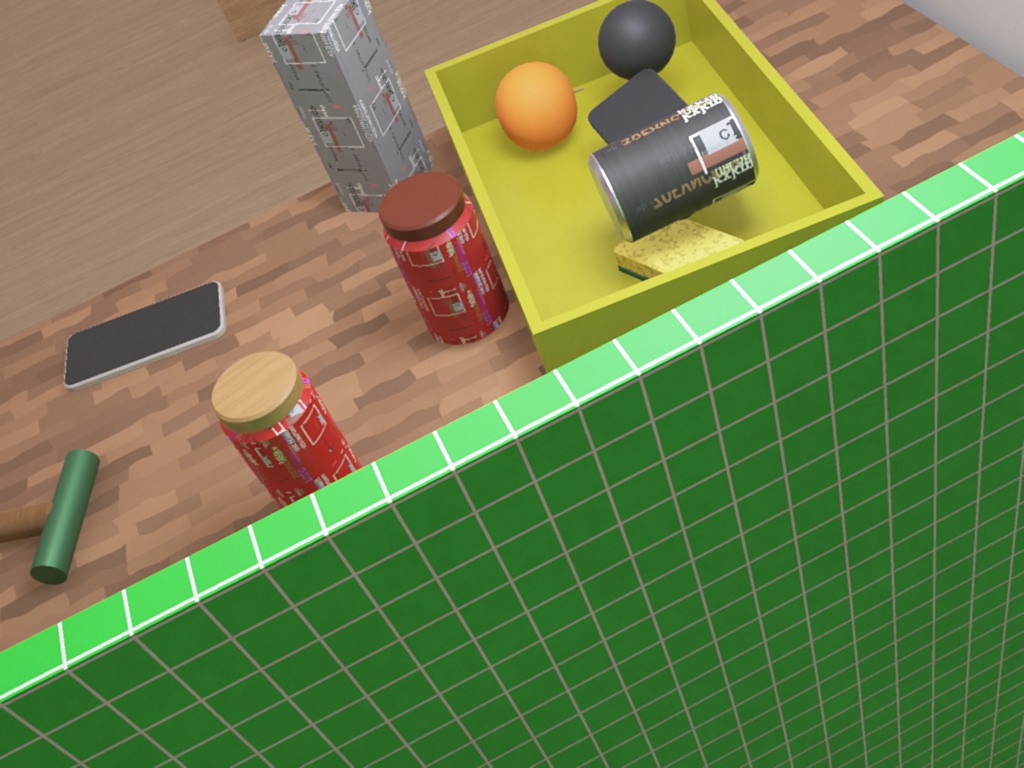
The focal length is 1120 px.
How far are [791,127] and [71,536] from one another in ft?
2.11

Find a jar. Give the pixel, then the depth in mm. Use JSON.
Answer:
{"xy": [281, 427], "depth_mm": 719}

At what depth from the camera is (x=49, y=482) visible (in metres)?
0.93

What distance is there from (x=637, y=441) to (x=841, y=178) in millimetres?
482

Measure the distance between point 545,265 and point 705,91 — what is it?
9.63 inches

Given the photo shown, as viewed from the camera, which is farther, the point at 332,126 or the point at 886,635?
the point at 332,126

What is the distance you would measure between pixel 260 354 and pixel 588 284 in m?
0.28

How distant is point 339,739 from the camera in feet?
1.51

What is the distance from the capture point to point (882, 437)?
1.545ft

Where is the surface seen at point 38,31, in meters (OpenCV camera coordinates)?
(-1.462, -1.088, 3.464)

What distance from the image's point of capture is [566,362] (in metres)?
0.81

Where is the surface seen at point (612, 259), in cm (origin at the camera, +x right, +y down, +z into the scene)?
(8.2, -10.1, 91.3)

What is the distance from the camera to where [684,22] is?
106.7cm

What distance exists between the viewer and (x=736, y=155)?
80.9 cm

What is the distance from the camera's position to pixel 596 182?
85.4 cm

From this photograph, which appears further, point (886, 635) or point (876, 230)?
point (886, 635)

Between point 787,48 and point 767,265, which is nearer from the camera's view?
point 767,265

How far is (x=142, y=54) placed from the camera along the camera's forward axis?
124.83 inches
